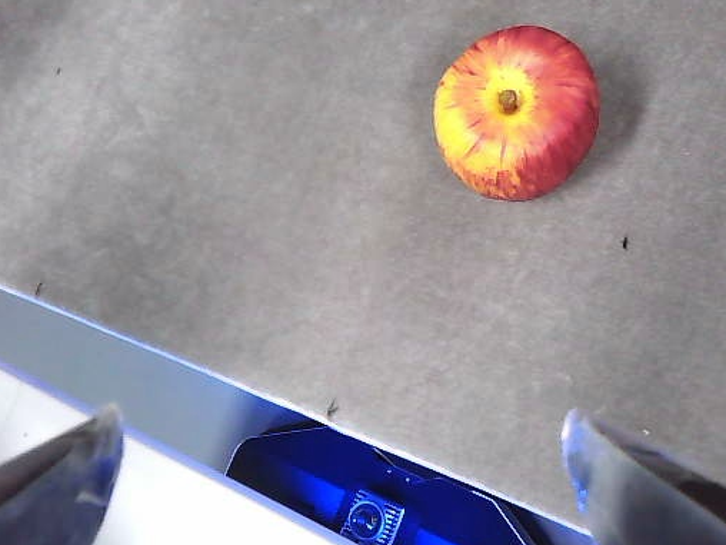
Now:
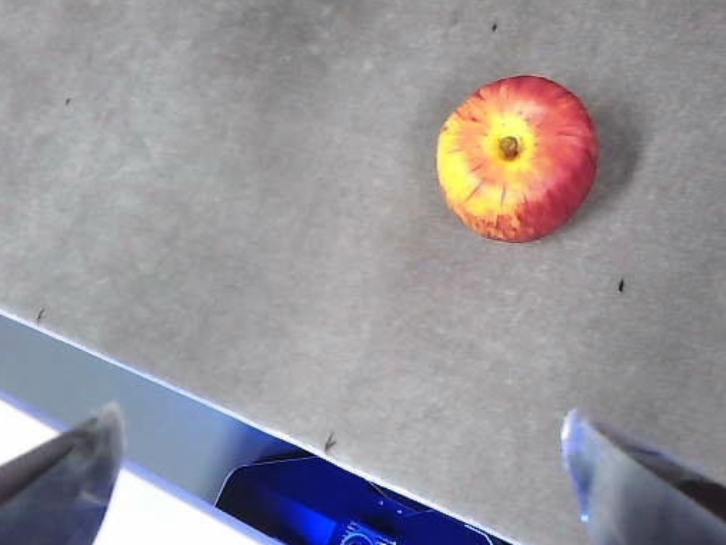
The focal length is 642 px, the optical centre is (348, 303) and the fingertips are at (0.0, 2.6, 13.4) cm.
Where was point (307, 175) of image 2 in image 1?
[304, 138]
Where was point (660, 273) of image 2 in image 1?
[665, 229]
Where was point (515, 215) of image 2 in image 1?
[515, 171]
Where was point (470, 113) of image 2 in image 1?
[468, 67]
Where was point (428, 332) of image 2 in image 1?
[428, 295]
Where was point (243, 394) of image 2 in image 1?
[244, 362]
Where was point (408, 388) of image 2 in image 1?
[409, 352]
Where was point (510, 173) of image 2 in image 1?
[510, 127]
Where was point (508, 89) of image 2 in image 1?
[506, 40]
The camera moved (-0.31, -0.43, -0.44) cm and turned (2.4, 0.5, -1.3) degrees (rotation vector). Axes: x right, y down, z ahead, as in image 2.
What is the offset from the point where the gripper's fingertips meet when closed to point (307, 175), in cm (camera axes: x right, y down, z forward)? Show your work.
Same point in image 1: (304, 138)
Lens distortion: small, but the point shifts too little to triangulate reliably
Depth by eye ≈ 38.0 cm
Right of the camera = (x - centre x) × depth / focal length = (307 - 348) × 38.0 / 642 = -2.4 cm
Down from the camera = (y - centre y) × depth / focal length = (175 - 303) × 38.0 / 642 = -7.6 cm
Offset = (right, down, depth) - fingertips = (-2.4, -7.6, 38.0) - (0.0, 2.6, 13.4) = (-2.4, -10.2, 24.6) cm
Between the fingers? no
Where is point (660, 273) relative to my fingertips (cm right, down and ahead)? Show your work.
Same point in image 1: (665, 229)
Lens distortion: small
With the camera's turn undone = (665, 229) rotated by (-2.4, -0.5, 1.3) degrees = (658, 263)
Shift in y = 263 - 273 = -10 px
Pixels from centre = 263 - 303 = -40 px
Depth = (focal length × move down - pixels from centre × move ahead) / shift = (642 × (-0.43) - (-40) × (-0.44)) / (-10) = (-276.06 - 17.6) / (-10) = -293.66 / (-10) = 29.4 cm
Right of the camera = (x - centre x) × depth / focal length = (660 - 348) × 29.4 / 642 = 14.3 cm
Down from the camera = (y - centre y) × depth / focal length = (273 - 303) × 29.4 / 642 = -1.4 cm
Offset = (right, down, depth) - fingertips = (14.3, -1.4, 29.4) - (0.0, 2.6, 13.4) = (14.3, -4.0, 16.0) cm
Between the fingers? no
